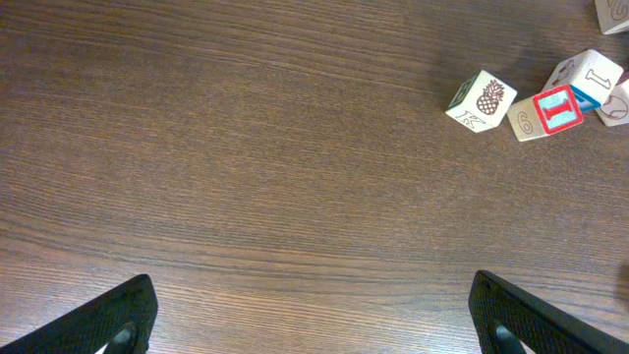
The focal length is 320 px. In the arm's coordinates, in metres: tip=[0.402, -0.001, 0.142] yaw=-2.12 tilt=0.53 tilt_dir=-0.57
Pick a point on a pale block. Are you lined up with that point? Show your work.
Pale block: pixel (486, 96)
Spot straight below the gripper: (310, 235)
Offset right in the picture ≈ 0.122 m
Offset up in the picture ≈ 0.101 m
Picture right, in the arm's axes = (cos(yaw), sin(yaw)) = (cos(-2.12), sin(-2.12)) = (-0.522, -0.853)
Picture up, in the arm's axes = (-sin(yaw), cos(yaw)) = (0.853, -0.522)
Move = offset right · picture right + offset up · picture up = 0.122 · (-0.522, -0.853) + 0.101 · (0.853, -0.522) = (0.022, -0.157) m
Target = tip + move = (0.402, -0.001) + (0.022, -0.157) = (0.424, -0.158) m
Length of the move = √(0.022² + (-0.157)²) = 0.159 m
Lined up (within 0.02 m)? 0.159 ≥ 0.02, so no
